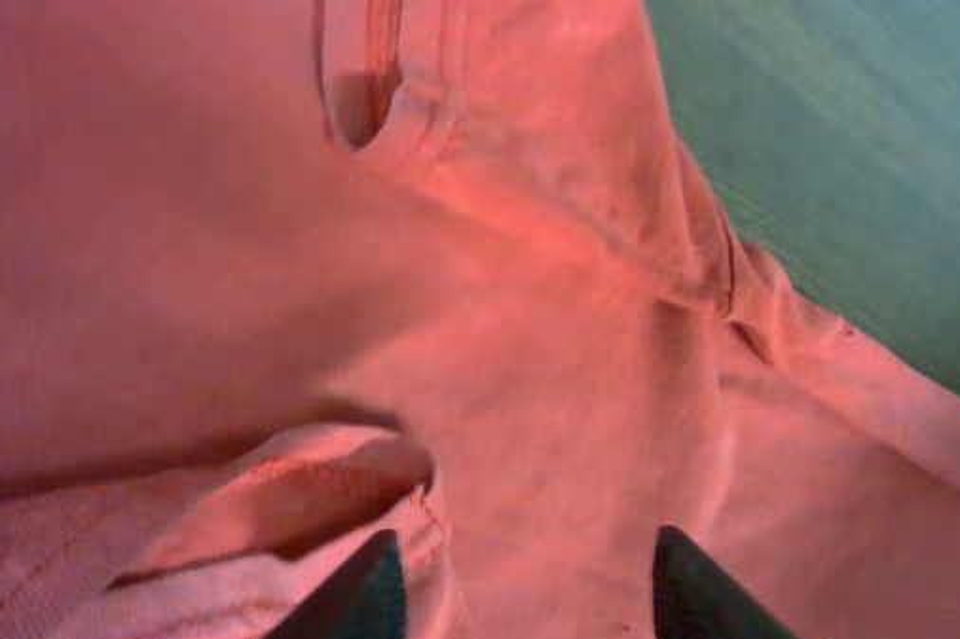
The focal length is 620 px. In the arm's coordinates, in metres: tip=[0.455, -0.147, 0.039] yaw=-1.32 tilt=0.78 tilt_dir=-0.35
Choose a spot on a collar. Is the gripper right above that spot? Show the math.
Collar: pixel (370, 78)
Where the gripper would land: (418, 523)
Gap right in the image ≈ -0.017 m
Gap up in the image ≈ 0.104 m
Image right, in the arm's axes = (cos(yaw), sin(yaw)) = (cos(-1.32), sin(-1.32)) = (0.248, -0.969)
Image up, in the arm's axes = (-sin(yaw), cos(yaw)) = (0.969, 0.248)
Move = gap right * image right + gap up * image up = -0.017 * (0.248, -0.969) + 0.104 * (0.969, 0.248) = (0.097, 0.042) m
Goal = tip + move = (0.455, -0.147) + (0.097, 0.042) = (0.552, -0.105) m
Distance to move = sqrt(0.097^2 + 0.042^2) = 0.106 m
Lined up (within 0.02 m)? 0.106 >= 0.02, so no
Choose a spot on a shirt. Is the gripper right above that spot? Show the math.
Shirt: pixel (551, 361)
Where the gripper would land: (418, 523)
Gap right in the image ≈ 0.035 m
Gap up in the image ≈ 0.041 m
Image right, in the arm's axes = (cos(yaw), sin(yaw)) = (cos(-1.32), sin(-1.32)) = (0.248, -0.969)
Image up, in the arm's axes = (-sin(yaw), cos(yaw)) = (0.969, 0.248)
Move = gap right * image right + gap up * image up = 0.035 * (0.248, -0.969) + 0.041 * (0.969, 0.248) = (0.048, -0.024) m
Goal = tip + move = (0.455, -0.147) + (0.048, -0.024) = (0.503, -0.171) m
Distance to move = sqrt(0.048^2 + (-0.024)^2) = 0.054 m
Lined up (within 0.02 m)? 0.054 >= 0.02, so no
